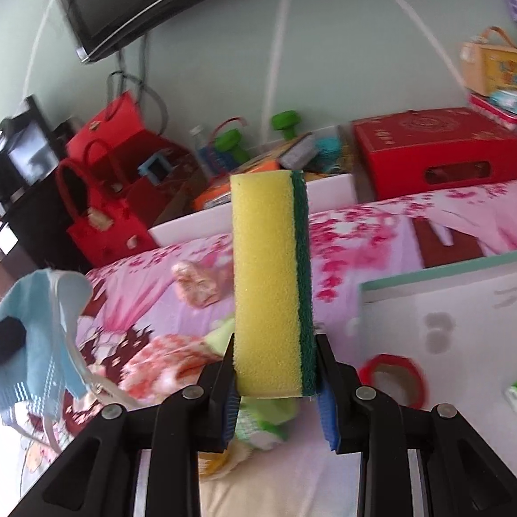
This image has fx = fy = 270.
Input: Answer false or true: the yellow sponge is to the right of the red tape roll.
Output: false
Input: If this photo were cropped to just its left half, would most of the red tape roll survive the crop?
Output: no
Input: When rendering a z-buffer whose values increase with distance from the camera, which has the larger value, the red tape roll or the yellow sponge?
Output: the red tape roll
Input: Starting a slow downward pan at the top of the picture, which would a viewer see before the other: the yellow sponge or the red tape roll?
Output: the yellow sponge
